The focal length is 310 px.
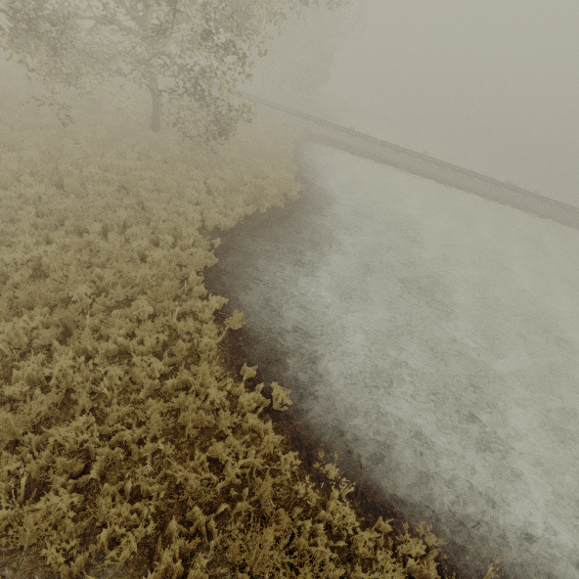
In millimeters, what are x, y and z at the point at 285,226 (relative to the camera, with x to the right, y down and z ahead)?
(-170, -2546, 12518)

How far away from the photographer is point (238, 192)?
42.8 feet

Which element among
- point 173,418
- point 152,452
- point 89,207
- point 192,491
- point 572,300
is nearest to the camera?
point 192,491

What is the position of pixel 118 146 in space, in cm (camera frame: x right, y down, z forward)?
(-729, -614, 1337)

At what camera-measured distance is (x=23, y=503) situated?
4356mm

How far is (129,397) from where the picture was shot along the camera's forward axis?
5790 millimetres

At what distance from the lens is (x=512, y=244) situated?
66.6 ft

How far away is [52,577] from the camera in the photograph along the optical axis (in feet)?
12.7

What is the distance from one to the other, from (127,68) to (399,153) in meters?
22.8

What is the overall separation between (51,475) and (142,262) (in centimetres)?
518

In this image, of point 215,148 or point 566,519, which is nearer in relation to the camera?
point 566,519

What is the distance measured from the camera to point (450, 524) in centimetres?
572

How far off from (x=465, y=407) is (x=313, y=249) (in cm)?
692

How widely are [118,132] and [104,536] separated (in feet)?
50.2

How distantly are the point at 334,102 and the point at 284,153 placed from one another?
109ft

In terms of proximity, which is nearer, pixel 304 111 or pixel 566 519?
pixel 566 519

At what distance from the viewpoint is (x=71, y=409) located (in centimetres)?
514

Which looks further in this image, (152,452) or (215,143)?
(215,143)

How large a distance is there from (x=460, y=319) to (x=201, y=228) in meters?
9.74

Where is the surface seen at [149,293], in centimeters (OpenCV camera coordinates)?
(-313, 9, 703)

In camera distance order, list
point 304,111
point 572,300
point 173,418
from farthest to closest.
point 304,111
point 572,300
point 173,418

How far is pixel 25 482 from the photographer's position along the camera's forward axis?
4522mm

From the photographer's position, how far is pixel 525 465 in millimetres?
7355
